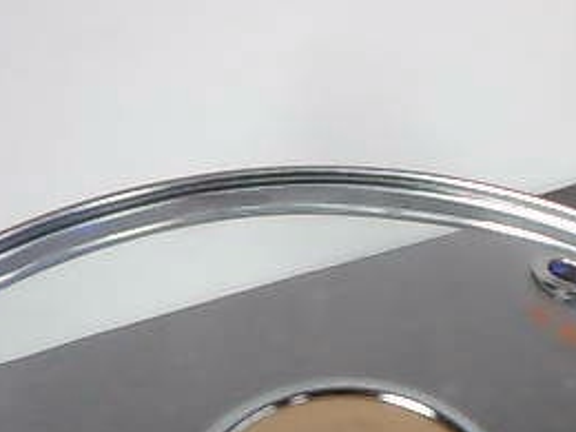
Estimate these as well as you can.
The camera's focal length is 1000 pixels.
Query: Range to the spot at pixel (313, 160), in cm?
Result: The distance between the lens and the spot at pixel (313, 160) is 80 cm.
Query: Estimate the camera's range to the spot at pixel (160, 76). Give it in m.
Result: The camera sees the spot at pixel (160, 76) at a depth of 0.75 m.
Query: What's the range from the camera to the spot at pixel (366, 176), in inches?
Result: From the lens, the spot at pixel (366, 176) is about 8 in away.
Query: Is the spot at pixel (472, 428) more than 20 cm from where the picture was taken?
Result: no
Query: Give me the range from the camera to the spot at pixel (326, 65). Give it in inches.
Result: Relative to the camera, the spot at pixel (326, 65) sits at a depth of 30 in.
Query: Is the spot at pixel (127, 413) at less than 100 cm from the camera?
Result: yes
